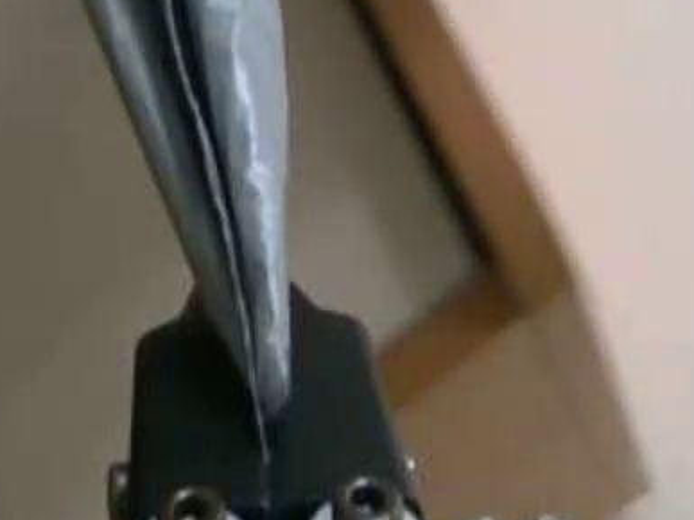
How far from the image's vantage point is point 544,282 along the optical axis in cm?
20.3

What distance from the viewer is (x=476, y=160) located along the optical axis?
0.20 meters

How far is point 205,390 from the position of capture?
0.12m

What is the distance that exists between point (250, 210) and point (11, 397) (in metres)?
0.17

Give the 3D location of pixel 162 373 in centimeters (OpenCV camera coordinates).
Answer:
(-2.5, 1.2, 11.7)

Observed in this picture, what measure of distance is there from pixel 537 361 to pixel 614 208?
1.025 feet

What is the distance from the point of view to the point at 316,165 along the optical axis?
23.2 centimetres

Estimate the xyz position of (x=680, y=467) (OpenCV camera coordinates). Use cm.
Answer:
(16.6, 7.9, 49.0)

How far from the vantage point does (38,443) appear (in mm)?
247

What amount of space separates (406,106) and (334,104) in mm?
19

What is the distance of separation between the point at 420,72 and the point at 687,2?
39.1 cm

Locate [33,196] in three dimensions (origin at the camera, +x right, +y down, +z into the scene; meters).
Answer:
(-0.098, -0.015, 0.262)

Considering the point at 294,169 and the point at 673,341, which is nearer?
the point at 294,169

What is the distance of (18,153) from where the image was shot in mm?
267

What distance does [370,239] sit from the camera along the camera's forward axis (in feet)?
0.73

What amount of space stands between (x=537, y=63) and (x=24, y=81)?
0.37 meters

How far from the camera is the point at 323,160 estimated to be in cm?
23.1

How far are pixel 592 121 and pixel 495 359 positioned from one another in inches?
13.73

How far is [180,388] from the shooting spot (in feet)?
0.38
